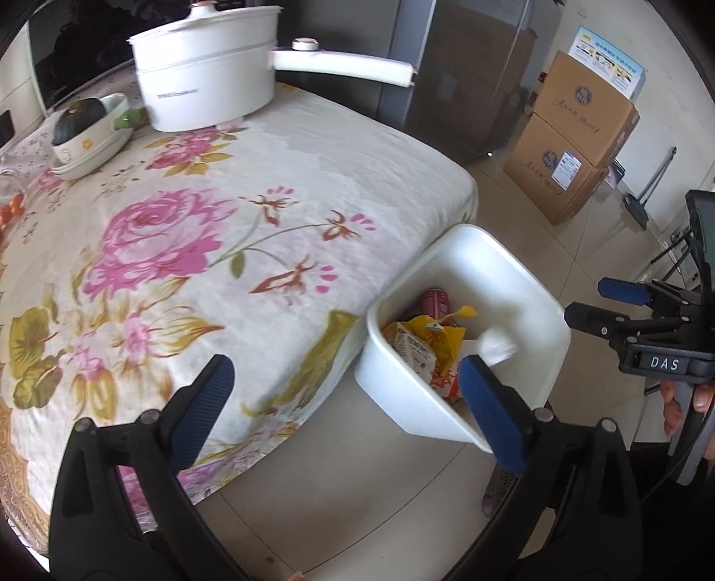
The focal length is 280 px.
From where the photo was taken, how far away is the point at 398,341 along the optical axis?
1.140ft

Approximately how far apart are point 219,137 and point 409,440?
56.2 cm

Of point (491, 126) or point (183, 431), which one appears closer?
point (183, 431)

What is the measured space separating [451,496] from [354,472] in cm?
20.0

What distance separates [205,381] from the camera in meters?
0.085

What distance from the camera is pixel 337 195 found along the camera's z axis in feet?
0.855

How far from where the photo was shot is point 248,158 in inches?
11.17

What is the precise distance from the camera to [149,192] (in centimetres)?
24.3

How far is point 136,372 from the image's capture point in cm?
15.1

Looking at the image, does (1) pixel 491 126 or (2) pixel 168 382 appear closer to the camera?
(2) pixel 168 382

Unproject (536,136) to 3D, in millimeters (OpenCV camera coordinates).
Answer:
(693, -525, 710)

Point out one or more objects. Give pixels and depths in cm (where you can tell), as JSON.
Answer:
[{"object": "white electric pot", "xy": [206, 76], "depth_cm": 23.8}, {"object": "tablecloth", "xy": [224, 215], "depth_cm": 23.3}, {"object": "bin", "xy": [402, 393]}, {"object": "bowl", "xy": [90, 130]}]

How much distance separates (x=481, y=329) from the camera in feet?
1.349

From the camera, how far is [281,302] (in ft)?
0.634

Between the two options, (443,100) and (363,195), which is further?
(443,100)

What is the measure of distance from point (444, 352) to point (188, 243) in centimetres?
33.5

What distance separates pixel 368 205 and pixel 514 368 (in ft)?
1.090

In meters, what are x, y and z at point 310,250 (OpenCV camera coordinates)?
(-0.028, -0.025, 0.221)
